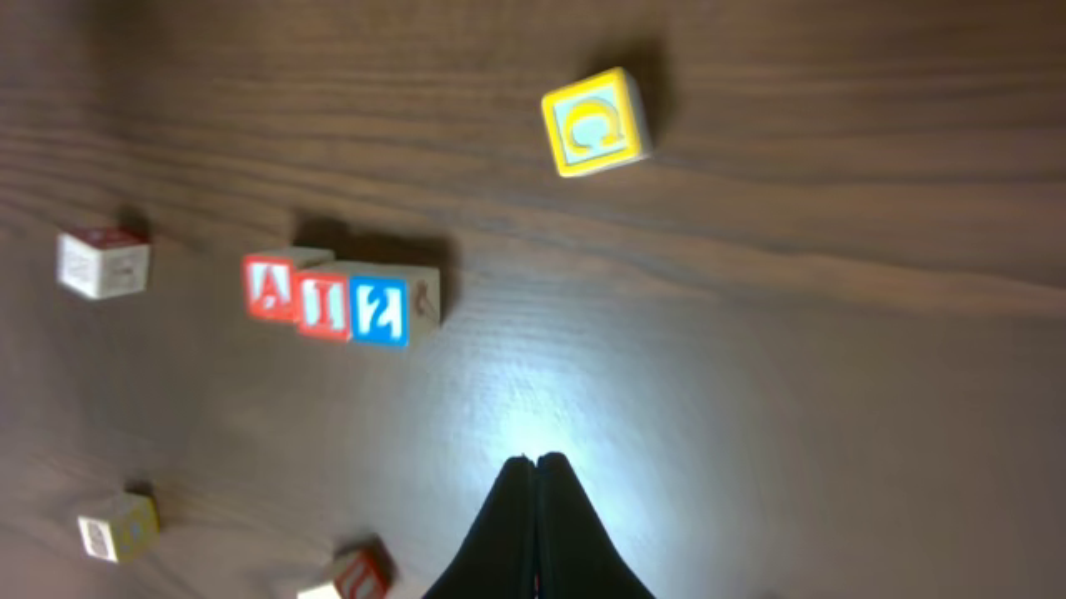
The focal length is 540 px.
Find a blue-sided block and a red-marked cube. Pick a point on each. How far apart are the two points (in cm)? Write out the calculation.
Blue-sided block: at (378, 292), depth ≈ 23.3 cm
Red-marked cube: at (272, 267), depth ≈ 25.1 cm
Gap in the image plane ≈ 5.6 cm
Depth gap = 25.1 - 23.3 = 1.8 cm
Total distance = √(gap in the image plane² + depth gap²) = √(5.6² + 1.8²) = 5.9 cm
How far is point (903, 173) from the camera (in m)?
0.186
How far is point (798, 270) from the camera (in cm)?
20.4
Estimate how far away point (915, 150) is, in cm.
18.4
